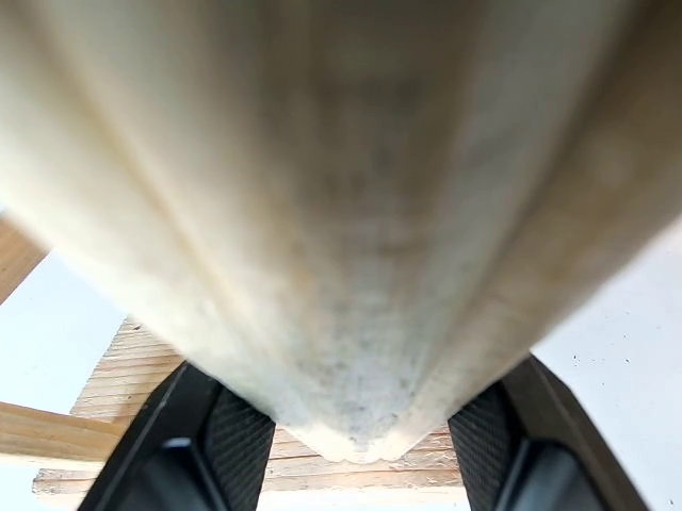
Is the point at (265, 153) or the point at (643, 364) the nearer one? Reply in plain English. The point at (265, 153) is nearer.
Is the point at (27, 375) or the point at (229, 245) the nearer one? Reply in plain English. The point at (229, 245) is nearer.
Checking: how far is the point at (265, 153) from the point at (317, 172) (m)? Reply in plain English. ~0.006 m
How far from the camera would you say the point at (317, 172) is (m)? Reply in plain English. Depth: 0.036 m.
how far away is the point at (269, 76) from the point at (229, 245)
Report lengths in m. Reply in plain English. Straight line: 0.021 m.
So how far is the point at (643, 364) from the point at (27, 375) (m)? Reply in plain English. Roughly 0.444 m.
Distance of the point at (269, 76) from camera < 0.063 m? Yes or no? Yes
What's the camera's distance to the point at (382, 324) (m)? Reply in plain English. 0.051 m from the camera.
